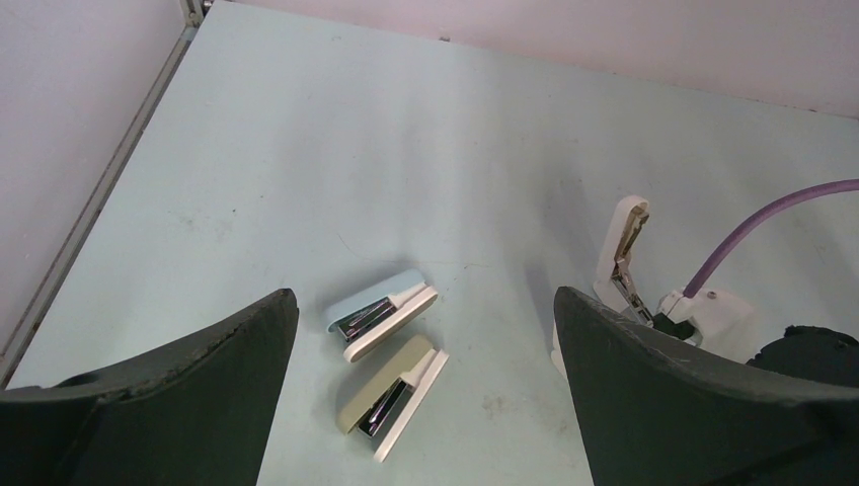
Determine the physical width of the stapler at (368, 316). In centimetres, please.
4.8
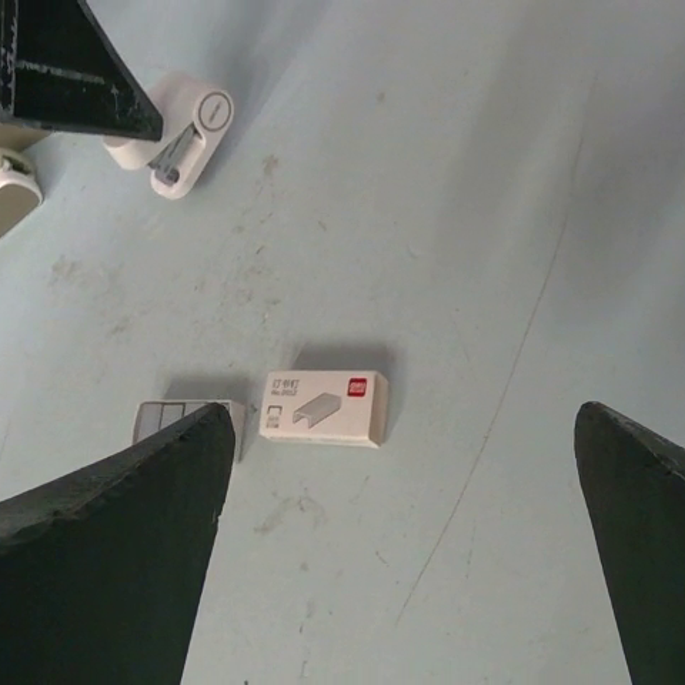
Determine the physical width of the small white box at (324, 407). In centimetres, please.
3.1
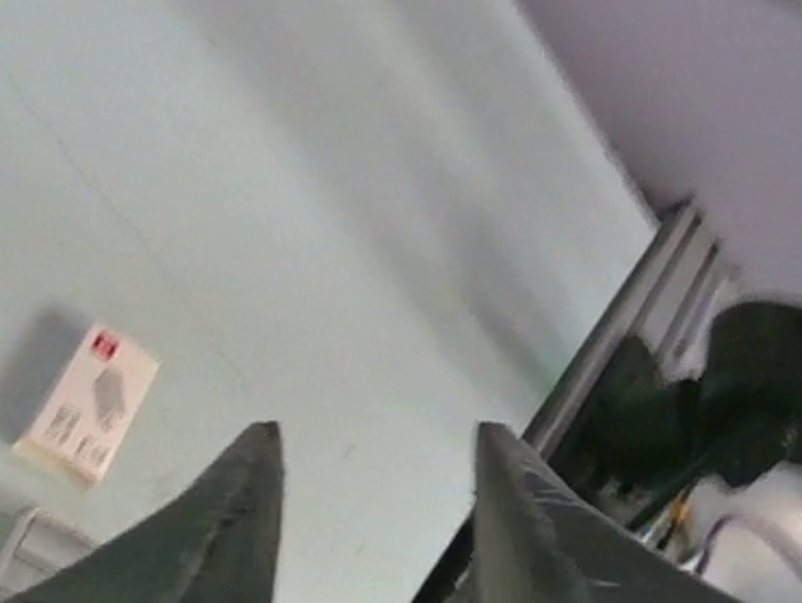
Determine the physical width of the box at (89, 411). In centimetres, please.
3.0
